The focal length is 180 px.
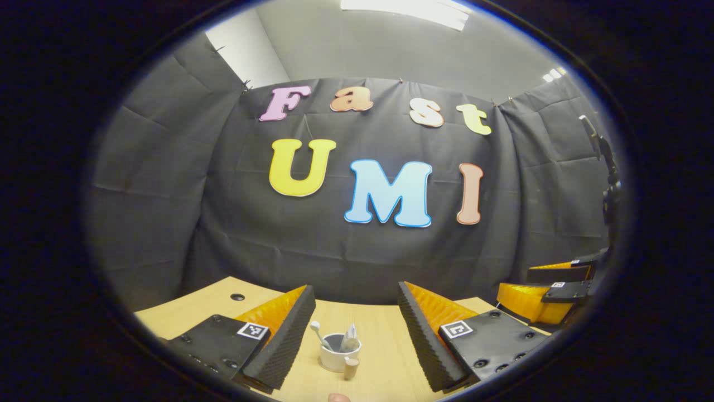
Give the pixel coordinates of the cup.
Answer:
(338, 357)

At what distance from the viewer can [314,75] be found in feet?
6.052

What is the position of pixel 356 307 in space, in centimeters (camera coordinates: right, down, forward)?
(0.0, 46.6, 60.6)

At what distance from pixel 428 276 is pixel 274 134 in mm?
1184

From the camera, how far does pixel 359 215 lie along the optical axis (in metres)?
0.796

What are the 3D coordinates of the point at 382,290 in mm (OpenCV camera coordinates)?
(120, 445, 729)

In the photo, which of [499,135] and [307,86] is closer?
[499,135]

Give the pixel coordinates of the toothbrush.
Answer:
(321,335)

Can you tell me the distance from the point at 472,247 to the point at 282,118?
4.421ft

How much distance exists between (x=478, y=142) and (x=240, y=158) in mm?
1436

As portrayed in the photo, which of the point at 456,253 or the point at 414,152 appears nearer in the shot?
the point at 456,253

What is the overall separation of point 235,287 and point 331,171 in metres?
0.753

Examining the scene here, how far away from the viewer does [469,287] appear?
705 millimetres

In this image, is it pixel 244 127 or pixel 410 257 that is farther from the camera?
pixel 244 127

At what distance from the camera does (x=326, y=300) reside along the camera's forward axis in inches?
28.64

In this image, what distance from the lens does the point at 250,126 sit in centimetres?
90.1

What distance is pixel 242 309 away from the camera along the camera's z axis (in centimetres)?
41.2

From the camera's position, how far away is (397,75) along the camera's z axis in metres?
1.599

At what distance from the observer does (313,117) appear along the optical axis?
2.985 feet
